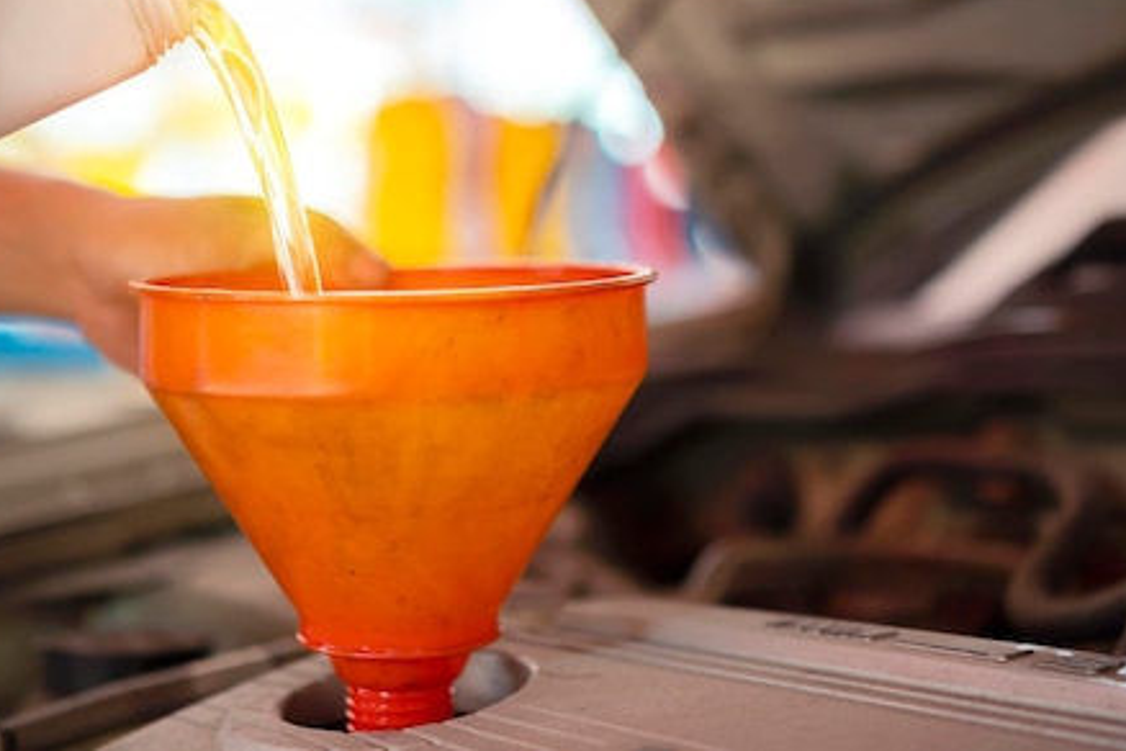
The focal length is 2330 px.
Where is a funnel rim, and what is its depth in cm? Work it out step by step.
Position in the image: (412, 291)
Endpoints: (134, 291), (654, 276)
Apparent size = √((654 − 134)² + (291 − 276)²) = 520 px
Physical size ≈ 14.6 cm
Depth = focal length × physical size ÷ apparent size = 2330 × 14.6 ÷ 520 = 65.4 cm
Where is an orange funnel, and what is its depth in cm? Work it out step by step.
Position in the image: (394, 446)
Endpoints: (219, 492), (641, 374)
Apparent size = √((641 − 219)² + (492 − 374)²) = 438 px
Physical size ≈ 11.3 cm
Depth = focal length × physical size ÷ apparent size = 2330 × 11.3 ÷ 438 = 60.1 cm
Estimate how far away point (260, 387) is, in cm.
58.9
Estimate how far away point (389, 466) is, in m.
0.593
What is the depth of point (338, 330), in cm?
58.3
